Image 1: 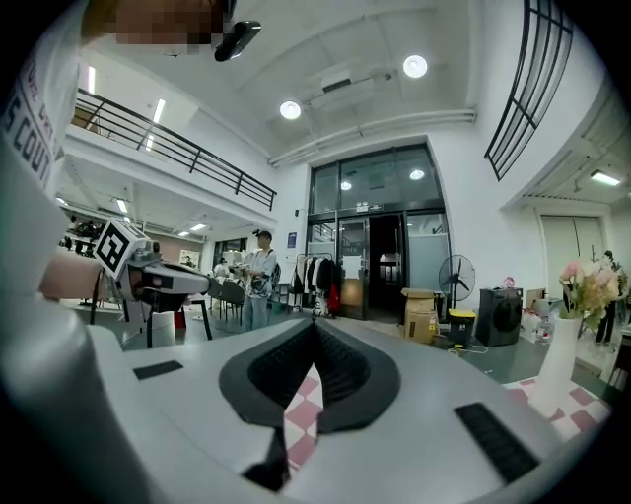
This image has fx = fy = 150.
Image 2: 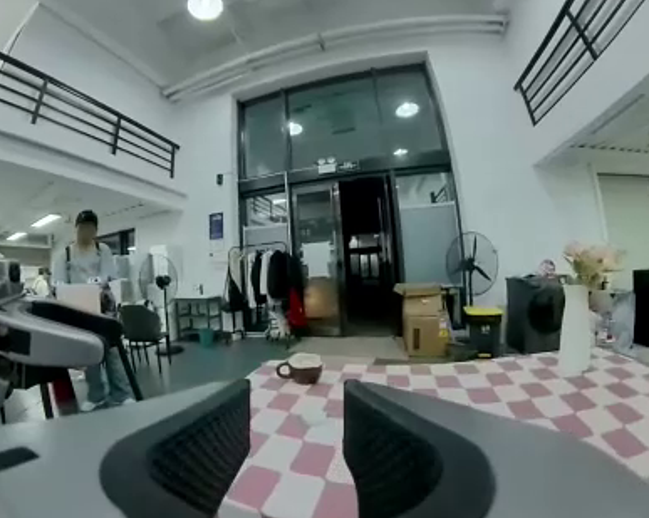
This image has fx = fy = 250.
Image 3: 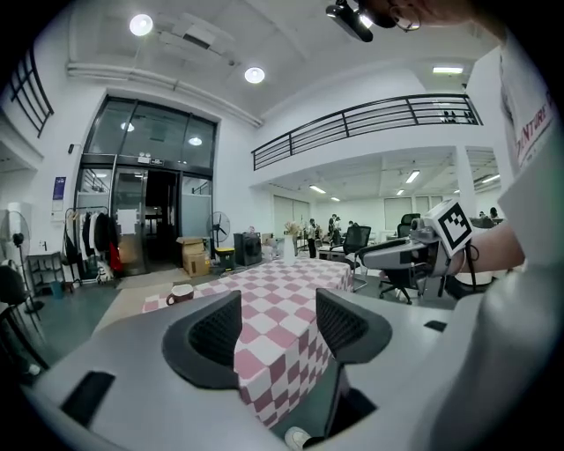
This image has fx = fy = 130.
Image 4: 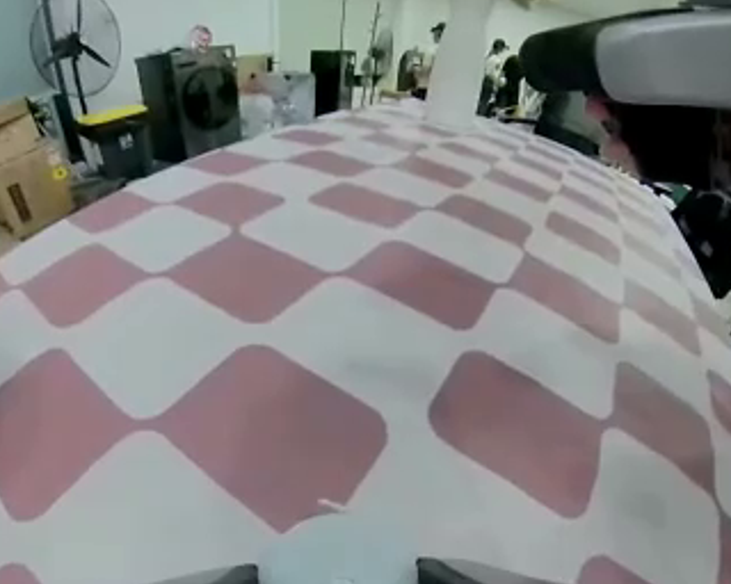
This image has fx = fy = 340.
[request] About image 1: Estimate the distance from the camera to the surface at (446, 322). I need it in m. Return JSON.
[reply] {"estimate_m": 2.33}
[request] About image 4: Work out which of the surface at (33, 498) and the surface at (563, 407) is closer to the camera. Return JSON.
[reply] {"estimate": "surface at (33, 498)"}
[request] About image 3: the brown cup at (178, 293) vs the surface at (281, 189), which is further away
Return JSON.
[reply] {"estimate": "surface at (281, 189)"}
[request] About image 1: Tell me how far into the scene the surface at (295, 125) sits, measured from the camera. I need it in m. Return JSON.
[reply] {"estimate_m": 3.82}
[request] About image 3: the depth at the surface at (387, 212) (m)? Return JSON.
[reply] {"estimate_m": 5.74}
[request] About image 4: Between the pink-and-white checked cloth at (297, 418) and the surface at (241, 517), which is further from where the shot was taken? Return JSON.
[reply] {"estimate": "pink-and-white checked cloth at (297, 418)"}
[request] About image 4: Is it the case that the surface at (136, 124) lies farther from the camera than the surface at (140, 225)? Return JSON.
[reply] {"estimate": true}
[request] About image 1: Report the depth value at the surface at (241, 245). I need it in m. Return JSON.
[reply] {"estimate_m": 5.45}
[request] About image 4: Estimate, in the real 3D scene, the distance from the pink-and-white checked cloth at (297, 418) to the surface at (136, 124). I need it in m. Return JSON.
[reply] {"estimate_m": 2.60}
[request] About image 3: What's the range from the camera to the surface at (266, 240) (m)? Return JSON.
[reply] {"estimate_m": 4.76}
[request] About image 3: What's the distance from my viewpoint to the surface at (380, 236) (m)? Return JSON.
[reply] {"estimate_m": 5.86}
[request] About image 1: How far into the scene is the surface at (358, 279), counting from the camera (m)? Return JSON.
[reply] {"estimate_m": 3.35}
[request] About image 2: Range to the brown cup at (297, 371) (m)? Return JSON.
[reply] {"estimate_m": 0.67}
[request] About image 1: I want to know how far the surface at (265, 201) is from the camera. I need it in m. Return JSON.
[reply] {"estimate_m": 4.47}
